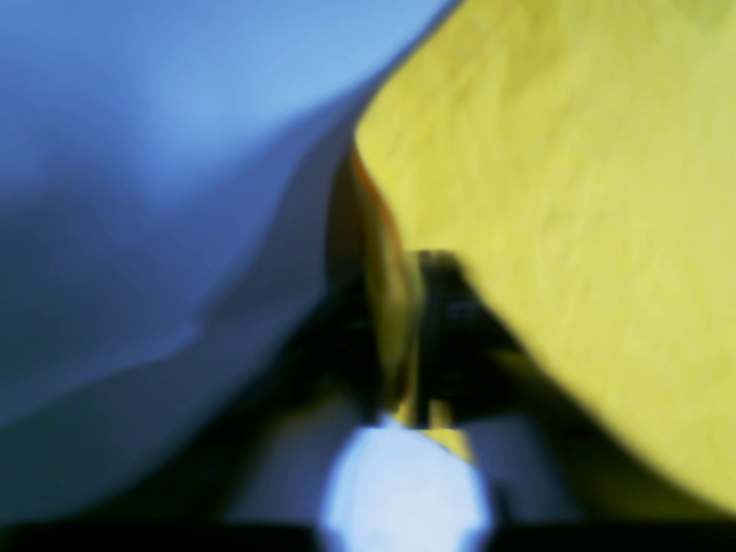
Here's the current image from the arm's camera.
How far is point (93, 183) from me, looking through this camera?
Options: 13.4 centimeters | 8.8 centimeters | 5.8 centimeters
8.8 centimeters
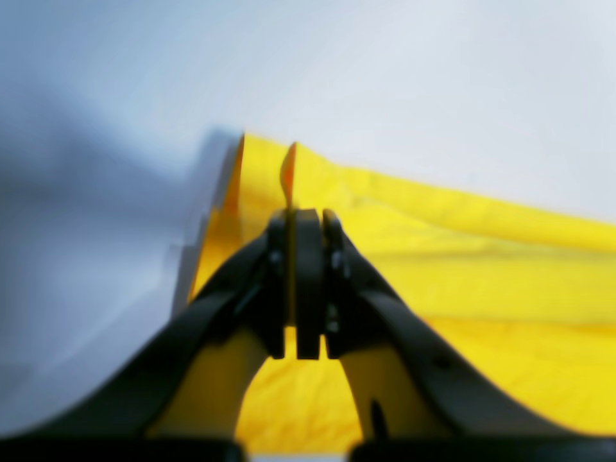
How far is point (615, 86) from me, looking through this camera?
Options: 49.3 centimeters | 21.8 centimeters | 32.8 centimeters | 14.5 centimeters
32.8 centimeters
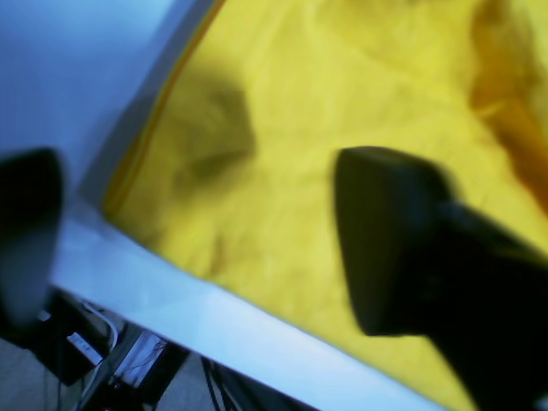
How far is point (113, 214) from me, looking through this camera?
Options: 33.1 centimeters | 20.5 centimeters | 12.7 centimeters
12.7 centimeters
